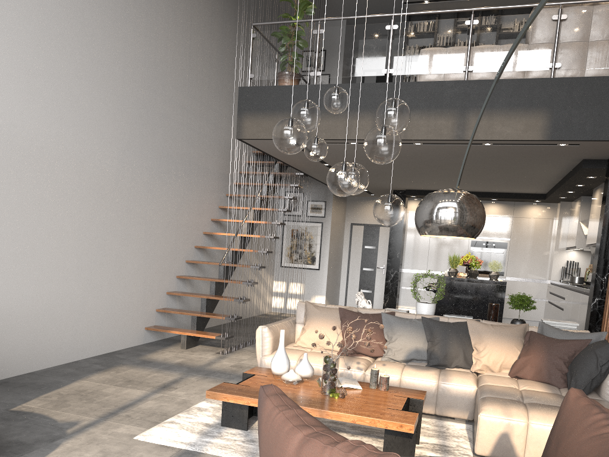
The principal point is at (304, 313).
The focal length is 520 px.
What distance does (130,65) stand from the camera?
19.9ft

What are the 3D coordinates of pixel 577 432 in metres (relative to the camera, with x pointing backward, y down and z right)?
(-1.92, 0.44, 1.01)

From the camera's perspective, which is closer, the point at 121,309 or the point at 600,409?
the point at 600,409

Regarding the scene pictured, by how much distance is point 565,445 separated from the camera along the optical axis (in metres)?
1.93

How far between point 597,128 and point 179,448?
4.85 meters

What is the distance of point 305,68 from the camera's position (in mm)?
5990

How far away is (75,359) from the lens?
5722 millimetres

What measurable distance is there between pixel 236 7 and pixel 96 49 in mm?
3720

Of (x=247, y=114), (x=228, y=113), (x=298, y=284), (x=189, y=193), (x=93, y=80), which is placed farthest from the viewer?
(x=298, y=284)

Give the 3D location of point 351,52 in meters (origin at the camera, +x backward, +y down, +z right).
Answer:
(-5.81, -2.91, 0.52)

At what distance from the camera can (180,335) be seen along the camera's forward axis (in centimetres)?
772

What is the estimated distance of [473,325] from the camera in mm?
5001

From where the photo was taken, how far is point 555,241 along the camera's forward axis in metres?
9.35

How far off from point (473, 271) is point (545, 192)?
2.97 m

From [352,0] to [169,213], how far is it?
223 inches

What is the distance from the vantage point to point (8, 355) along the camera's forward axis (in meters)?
4.87

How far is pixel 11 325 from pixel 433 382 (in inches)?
154

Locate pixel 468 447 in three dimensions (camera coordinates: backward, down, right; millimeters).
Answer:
(-3900, 1002, 1232)

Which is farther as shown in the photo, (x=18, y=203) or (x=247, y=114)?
(x=247, y=114)

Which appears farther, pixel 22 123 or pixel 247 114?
pixel 247 114

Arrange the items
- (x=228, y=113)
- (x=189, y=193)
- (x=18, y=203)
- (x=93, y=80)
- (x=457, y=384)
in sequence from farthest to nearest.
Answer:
(x=228, y=113) → (x=189, y=193) → (x=93, y=80) → (x=18, y=203) → (x=457, y=384)

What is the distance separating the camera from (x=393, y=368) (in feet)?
15.4

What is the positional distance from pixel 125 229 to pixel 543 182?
611 cm
